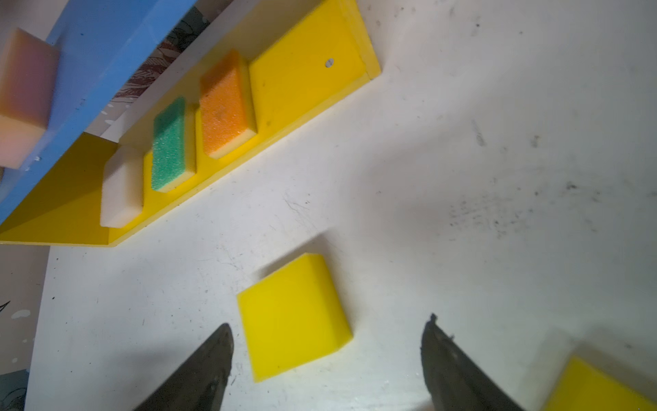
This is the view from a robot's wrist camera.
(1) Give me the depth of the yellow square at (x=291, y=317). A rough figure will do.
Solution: About 7 in
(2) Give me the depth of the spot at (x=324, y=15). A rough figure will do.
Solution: About 10 in
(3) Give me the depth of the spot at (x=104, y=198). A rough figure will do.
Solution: About 15 in
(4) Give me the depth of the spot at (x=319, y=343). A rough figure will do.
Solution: About 7 in
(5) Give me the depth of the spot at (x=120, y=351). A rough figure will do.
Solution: About 13 in
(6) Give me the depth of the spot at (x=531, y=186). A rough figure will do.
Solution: About 6 in
